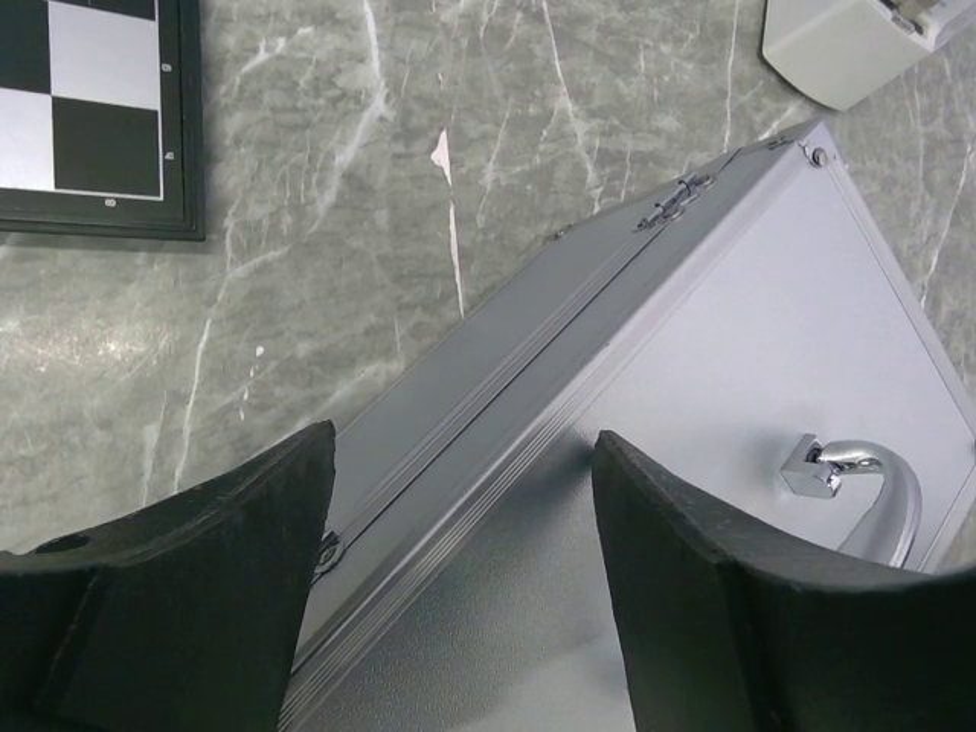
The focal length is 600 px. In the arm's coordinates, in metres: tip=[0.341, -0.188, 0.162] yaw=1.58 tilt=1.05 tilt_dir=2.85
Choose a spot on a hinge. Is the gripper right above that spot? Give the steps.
Hinge: pixel (668, 209)
Spot straight below the gripper: (451, 440)
Offset right in the image ≈ 0.081 m
Offset up in the image ≈ 0.077 m
Image right, in the arm's axes = (cos(yaw), sin(yaw)) = (cos(1.58), sin(1.58)) = (-0.009, 1.000)
Image up, in the arm's axes = (-sin(yaw), cos(yaw)) = (-1.000, -0.009)
Move = offset right * image right + offset up * image up = 0.081 * (-0.009, 1.000) + 0.077 * (-1.000, -0.009) = (-0.078, 0.080) m
Target = tip + move = (0.341, -0.188) + (-0.078, 0.080) = (0.263, -0.108) m
Distance to move = sqrt((-0.078)^2 + 0.080^2) = 0.112 m
Lined up (within 0.02 m)? 0.112 >= 0.02, so no
